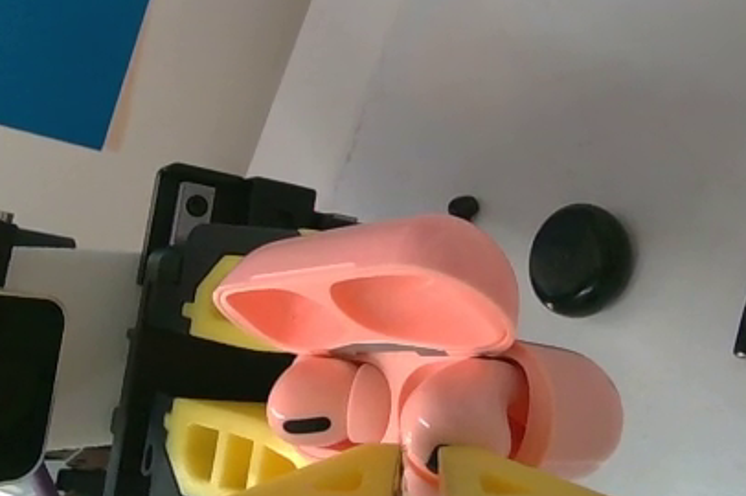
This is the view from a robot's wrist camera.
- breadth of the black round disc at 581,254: 1.9 inches.
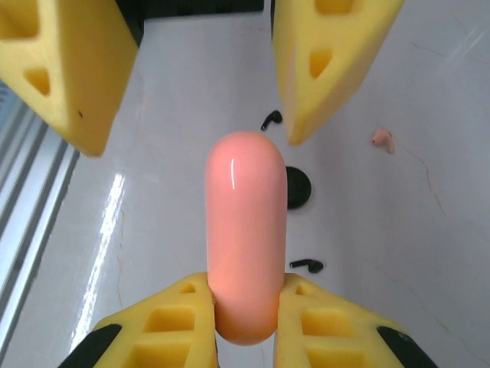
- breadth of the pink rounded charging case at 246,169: 0.7 inches.
